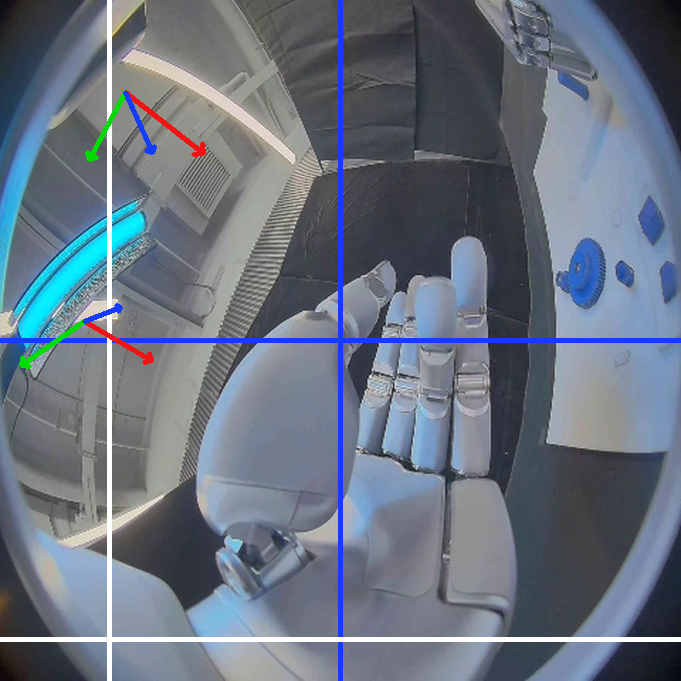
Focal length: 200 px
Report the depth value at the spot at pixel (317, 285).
0.99 meters

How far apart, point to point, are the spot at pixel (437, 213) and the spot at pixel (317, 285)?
0.69 meters

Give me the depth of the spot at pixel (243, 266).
1.39 meters

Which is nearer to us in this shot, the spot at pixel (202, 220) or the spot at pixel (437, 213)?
The spot at pixel (437, 213)

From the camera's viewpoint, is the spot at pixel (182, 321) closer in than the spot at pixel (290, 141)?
Yep

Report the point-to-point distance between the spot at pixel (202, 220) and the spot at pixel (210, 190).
0.27 meters

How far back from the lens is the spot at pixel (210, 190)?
1.51 meters

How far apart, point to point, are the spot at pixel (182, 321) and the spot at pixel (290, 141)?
1.94 meters

